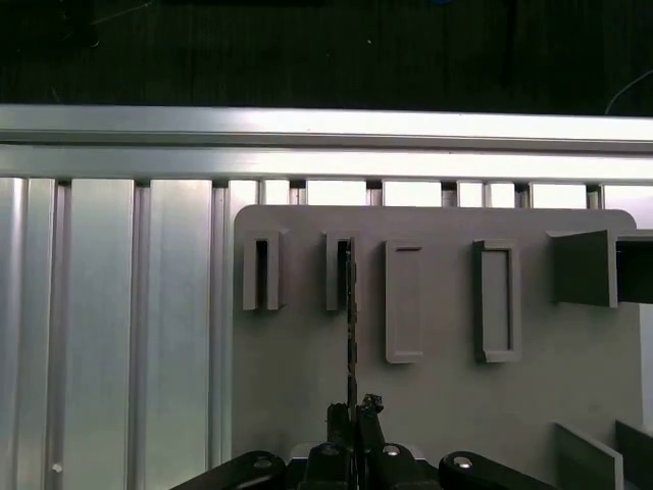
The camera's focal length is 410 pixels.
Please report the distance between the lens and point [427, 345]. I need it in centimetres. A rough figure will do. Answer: 20 cm.
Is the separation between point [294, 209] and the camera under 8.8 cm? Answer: no
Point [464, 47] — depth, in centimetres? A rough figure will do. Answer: Estimated at 106 cm.
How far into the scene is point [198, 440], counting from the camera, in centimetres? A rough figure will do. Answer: That's 20 cm.
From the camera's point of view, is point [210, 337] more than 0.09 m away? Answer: yes
